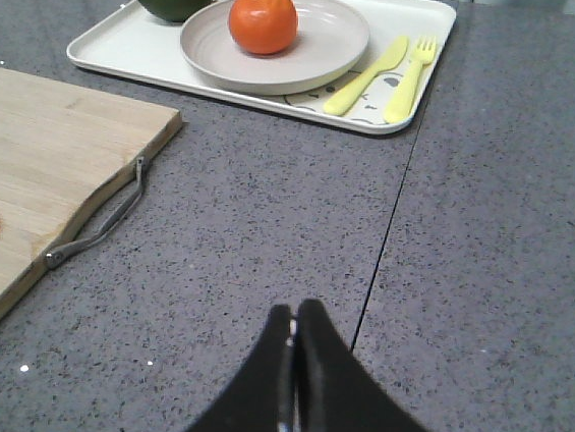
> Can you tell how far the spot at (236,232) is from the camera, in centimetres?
36.9 cm, roughly.
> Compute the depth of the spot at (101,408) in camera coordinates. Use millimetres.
284 mm, roughly.
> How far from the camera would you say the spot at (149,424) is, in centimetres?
27.6 cm.
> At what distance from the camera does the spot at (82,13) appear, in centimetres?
I'd estimate 62.8 cm.
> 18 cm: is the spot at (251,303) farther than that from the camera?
Yes.
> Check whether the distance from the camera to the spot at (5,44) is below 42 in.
Yes.
